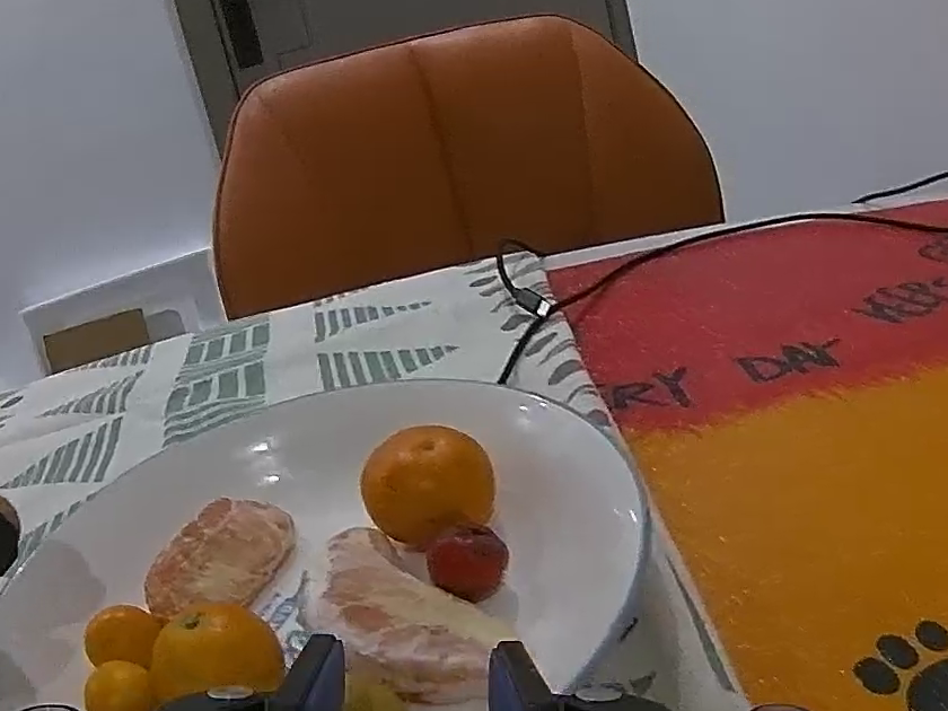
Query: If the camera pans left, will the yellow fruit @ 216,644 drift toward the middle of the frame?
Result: Yes
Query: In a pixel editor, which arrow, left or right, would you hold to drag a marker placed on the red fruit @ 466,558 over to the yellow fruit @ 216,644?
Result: Left
